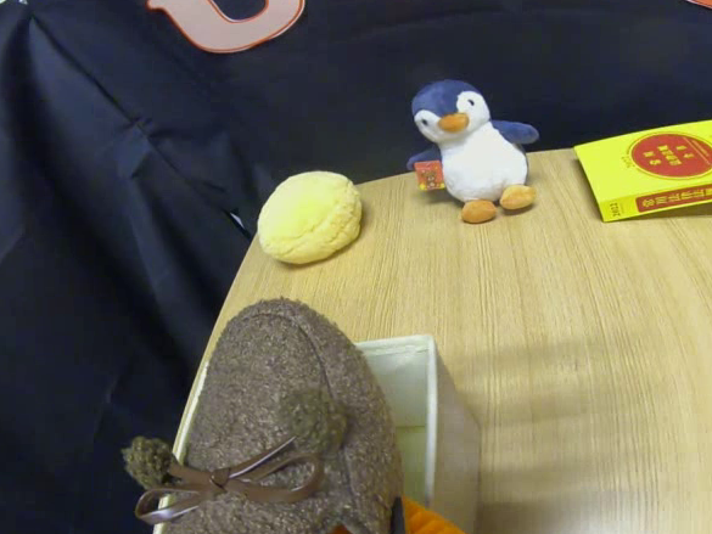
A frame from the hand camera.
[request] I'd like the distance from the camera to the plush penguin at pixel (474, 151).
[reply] 496 millimeters
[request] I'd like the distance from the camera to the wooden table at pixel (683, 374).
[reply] 276 millimeters
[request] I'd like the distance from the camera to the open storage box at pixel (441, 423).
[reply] 199 millimeters
